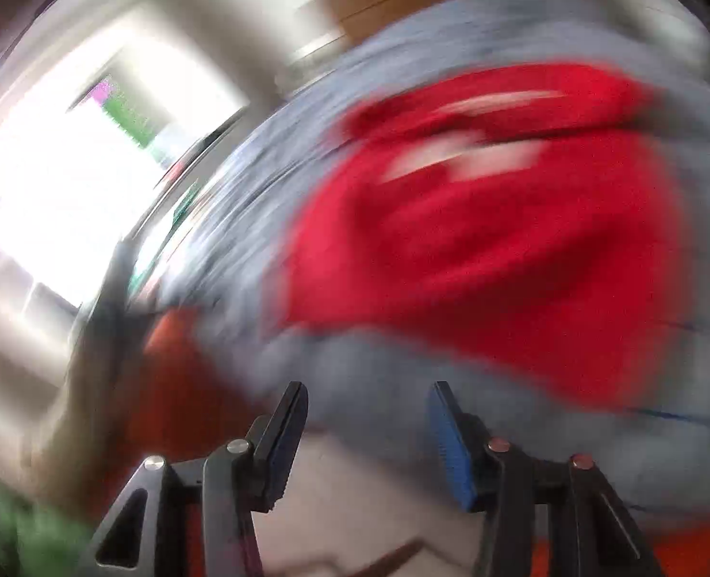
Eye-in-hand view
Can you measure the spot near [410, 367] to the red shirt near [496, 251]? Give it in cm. Around 9.4 centimeters, point to point.
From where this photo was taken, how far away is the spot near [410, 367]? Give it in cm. It's 18.6 centimeters away.
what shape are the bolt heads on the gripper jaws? round
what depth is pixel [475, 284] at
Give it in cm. Approximately 17.0 centimeters.
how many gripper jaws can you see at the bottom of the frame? two
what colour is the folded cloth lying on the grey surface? red
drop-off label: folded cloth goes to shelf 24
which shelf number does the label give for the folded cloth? The label says the folded cloth goes to shelf 24.
